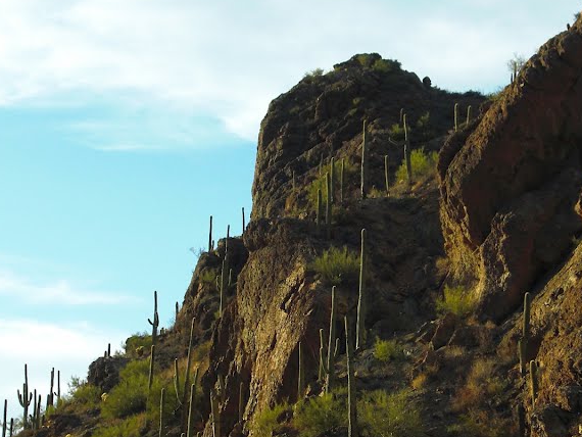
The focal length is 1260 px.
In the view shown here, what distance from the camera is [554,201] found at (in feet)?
118

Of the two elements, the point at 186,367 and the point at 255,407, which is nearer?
the point at 255,407

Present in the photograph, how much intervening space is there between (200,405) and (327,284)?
6.69m

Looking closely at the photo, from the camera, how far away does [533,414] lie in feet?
75.7

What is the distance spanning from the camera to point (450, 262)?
129ft

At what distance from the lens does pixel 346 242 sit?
41910 mm

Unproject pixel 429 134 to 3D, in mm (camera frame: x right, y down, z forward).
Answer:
(5818, -3539, 52949)

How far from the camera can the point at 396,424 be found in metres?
31.2

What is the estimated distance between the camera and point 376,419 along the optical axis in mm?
31318

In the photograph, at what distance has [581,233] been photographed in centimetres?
3496

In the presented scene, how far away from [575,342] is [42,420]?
32.0 m

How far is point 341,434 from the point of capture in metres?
32.5

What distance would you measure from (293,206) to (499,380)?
21223 mm

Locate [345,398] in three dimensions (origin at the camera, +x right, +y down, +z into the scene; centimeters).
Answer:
(146, 482, 3343)

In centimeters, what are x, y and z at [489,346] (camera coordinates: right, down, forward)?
(534, 344, 3356)

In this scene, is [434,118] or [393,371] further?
[434,118]

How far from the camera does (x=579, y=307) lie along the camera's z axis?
29570 mm

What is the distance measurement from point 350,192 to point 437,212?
22.9 ft

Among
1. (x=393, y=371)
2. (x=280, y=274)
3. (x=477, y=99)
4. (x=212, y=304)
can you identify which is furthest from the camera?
(x=477, y=99)

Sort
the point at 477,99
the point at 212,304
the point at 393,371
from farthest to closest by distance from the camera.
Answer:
1. the point at 477,99
2. the point at 212,304
3. the point at 393,371

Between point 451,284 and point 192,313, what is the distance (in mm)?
14266

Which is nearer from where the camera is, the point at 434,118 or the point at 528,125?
the point at 528,125

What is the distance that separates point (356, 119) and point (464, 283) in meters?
19.1
